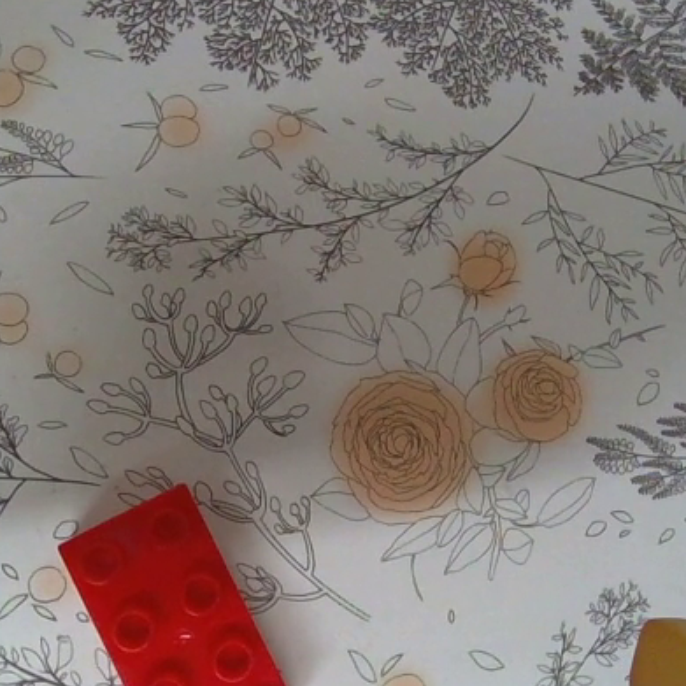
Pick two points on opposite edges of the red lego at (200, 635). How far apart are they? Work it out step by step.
Physical span ~ 3.1 cm
Edge pixels: (119, 675), (248, 612)
Span in pixels = sqrt((248 - 119)**2 + (675 - 612)**2) = 144 px
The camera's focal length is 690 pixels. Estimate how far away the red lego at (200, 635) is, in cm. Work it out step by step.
Distance = focal length * physical span / span in pixels = 690 * 3.1 / 144 = 14.9 cm
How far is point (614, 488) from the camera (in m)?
0.19
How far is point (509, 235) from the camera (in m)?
0.20
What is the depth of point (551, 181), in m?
0.20
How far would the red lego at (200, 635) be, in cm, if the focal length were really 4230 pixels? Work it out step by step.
Distance = focal length * physical span / span in pixels = 4230 * 3.1 / 144 = 91.1 cm
